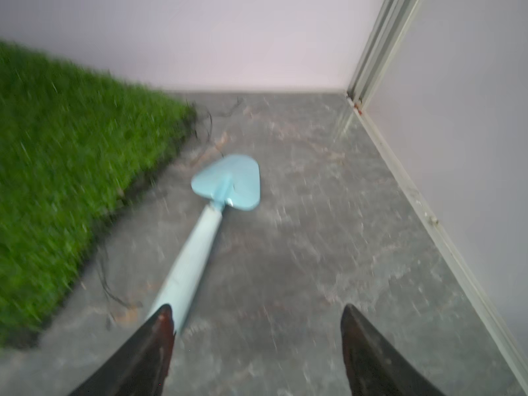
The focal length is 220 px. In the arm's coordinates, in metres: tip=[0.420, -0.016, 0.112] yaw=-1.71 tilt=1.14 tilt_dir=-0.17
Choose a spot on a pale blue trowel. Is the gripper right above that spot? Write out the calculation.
Pale blue trowel: at (227, 183)
Going straight down, the gripper lands at: (244, 350)
Error right in the image ≈ -0.024 m
Error up in the image ≈ 0.133 m
Image right, in the arm's axes = (cos(yaw), sin(yaw)) = (cos(-1.71), sin(-1.71)) = (-0.139, -0.990)
Image up, in the arm's axes = (-sin(yaw), cos(yaw)) = (0.990, -0.139)
Move = error right · image right + error up · image up = -0.024 · (-0.139, -0.990) + 0.133 · (0.990, -0.139) = (0.135, 0.005) m
Target = tip + move = (0.420, -0.016) + (0.135, 0.005) = (0.555, -0.011) m
Length of the move = √(0.135² + 0.005²) = 0.135 m
Lined up (within 0.02 m)? 0.135 ≥ 0.02, so no
